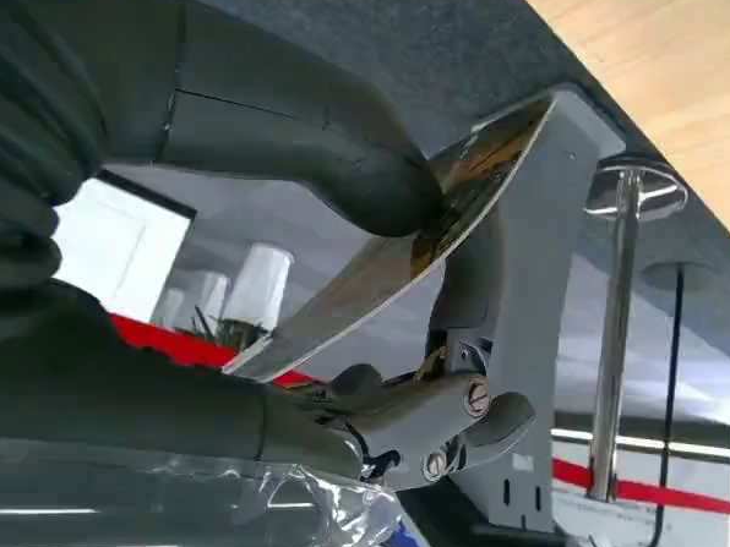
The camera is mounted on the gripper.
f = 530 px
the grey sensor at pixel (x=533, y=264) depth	1.1 meters
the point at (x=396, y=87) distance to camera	1.4 meters
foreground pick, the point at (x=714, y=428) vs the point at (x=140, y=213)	the point at (x=140, y=213)
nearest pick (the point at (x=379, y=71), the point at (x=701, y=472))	the point at (x=379, y=71)
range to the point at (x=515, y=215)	1.1 meters
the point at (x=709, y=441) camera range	4.1 meters
